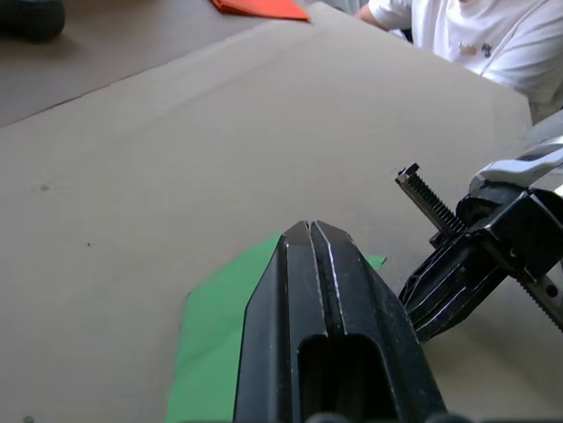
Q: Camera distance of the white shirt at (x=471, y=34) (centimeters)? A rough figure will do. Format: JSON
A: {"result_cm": 79}
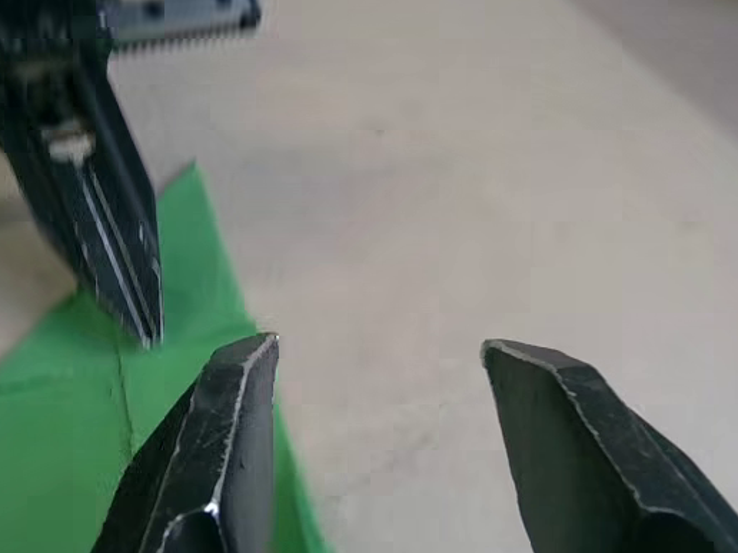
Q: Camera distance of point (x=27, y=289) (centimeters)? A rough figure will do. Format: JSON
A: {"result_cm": 14}
